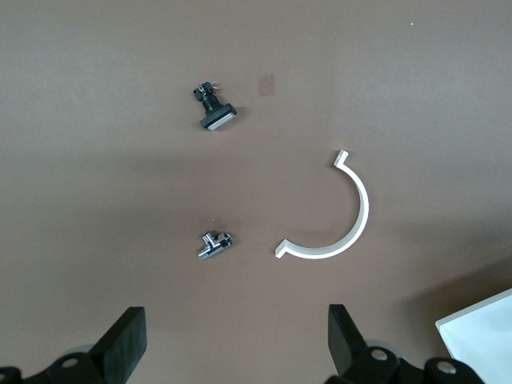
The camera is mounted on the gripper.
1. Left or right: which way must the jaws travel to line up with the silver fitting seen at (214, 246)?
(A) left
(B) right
(A) left
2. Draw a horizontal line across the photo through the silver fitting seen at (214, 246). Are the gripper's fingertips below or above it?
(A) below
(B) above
(A) below
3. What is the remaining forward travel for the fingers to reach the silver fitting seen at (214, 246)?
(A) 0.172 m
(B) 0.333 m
(B) 0.333 m
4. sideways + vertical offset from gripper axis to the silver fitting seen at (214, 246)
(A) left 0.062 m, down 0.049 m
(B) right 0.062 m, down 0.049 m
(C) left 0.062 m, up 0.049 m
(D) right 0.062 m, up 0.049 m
(A) left 0.062 m, down 0.049 m
